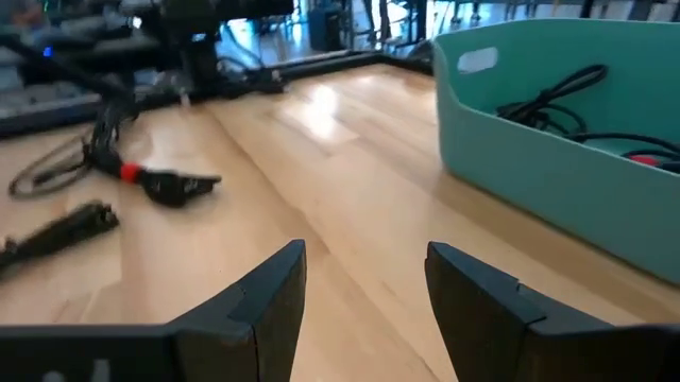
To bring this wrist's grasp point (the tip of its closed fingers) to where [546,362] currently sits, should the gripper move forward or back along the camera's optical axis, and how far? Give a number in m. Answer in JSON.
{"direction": "back", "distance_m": 0.055}

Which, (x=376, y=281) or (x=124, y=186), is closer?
(x=376, y=281)

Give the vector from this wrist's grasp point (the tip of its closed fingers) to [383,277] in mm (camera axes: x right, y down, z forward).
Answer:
(20, 39, 125)

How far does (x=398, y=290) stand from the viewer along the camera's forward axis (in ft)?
0.738

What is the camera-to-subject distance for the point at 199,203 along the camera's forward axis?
32.6 cm

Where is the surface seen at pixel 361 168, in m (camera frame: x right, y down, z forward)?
(0.025, -0.027, 0.366)

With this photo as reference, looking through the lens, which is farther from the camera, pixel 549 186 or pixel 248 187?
pixel 248 187

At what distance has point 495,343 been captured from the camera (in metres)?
0.068

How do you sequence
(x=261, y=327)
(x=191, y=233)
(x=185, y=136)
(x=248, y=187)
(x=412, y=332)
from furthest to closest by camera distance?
(x=185, y=136) > (x=248, y=187) > (x=191, y=233) > (x=412, y=332) > (x=261, y=327)

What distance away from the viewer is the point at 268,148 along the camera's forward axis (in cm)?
42.2

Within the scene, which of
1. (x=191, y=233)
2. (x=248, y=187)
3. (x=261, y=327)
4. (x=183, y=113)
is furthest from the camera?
(x=183, y=113)

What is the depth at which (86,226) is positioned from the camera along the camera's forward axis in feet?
0.935

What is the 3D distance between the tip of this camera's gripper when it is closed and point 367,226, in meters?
0.175

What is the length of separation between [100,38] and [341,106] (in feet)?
2.253

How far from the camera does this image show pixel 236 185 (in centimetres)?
35.1

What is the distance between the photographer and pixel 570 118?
1.206 ft

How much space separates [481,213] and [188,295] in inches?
9.18

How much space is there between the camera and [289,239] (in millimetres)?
274

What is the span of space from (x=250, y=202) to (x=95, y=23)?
901 mm

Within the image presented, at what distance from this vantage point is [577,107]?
36.4cm

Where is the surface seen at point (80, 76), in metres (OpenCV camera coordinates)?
(-0.384, -0.174, 0.511)

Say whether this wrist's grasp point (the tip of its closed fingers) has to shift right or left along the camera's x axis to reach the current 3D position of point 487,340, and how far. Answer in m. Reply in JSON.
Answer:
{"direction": "right", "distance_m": 0.020}

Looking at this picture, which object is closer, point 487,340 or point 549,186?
point 487,340

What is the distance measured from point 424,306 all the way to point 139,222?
25.2cm

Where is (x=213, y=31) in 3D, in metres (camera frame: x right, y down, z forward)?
(-0.206, -0.268, 0.569)

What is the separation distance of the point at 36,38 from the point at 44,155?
50.4cm

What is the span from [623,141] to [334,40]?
460.1 centimetres
